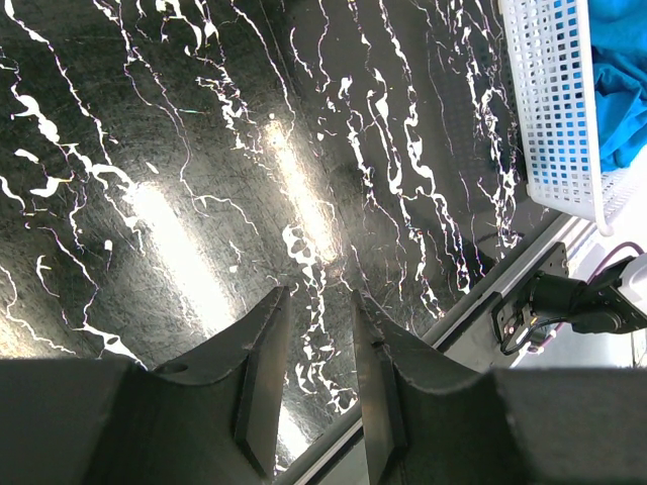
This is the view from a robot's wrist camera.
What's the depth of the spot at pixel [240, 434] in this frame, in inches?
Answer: 2.6 inches
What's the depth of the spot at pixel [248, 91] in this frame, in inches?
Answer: 11.9 inches
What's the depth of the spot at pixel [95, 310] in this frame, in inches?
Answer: 10.2 inches
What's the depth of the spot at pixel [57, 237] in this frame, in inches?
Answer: 9.5 inches
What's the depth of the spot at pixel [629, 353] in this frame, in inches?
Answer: 34.3 inches
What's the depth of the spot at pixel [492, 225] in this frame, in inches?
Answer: 20.2 inches
